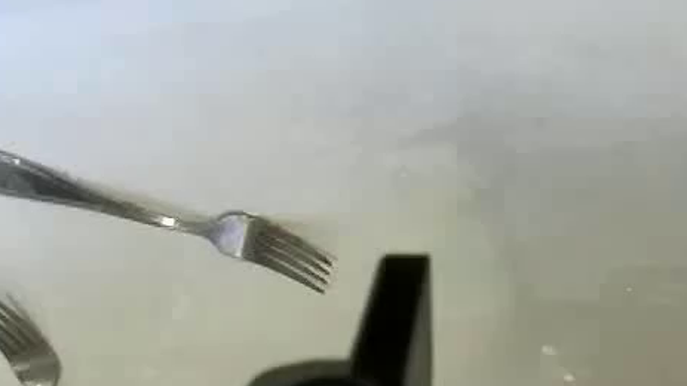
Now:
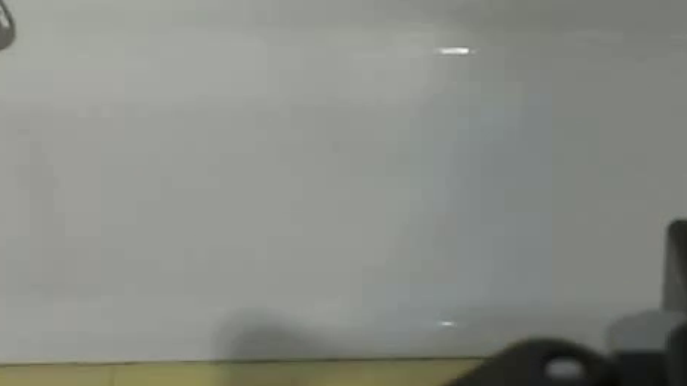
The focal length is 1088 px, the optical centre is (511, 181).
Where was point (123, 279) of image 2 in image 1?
out of view
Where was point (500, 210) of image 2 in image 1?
out of view
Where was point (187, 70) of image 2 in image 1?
out of view
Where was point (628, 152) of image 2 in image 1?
out of view
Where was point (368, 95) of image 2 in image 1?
out of view
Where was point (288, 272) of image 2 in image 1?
out of view
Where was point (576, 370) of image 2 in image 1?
on the gripper
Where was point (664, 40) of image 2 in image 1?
out of view
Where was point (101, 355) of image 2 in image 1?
out of view
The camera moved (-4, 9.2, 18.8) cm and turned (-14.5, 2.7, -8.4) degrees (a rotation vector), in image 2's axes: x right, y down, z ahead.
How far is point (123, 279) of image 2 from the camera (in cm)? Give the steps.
Match in image 1: out of view, so can't triangulate
Depth by eye: about 45.4 cm
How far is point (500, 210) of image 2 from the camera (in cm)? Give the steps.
Match in image 1: out of view, so can't triangulate
Depth by eye: about 48.8 cm
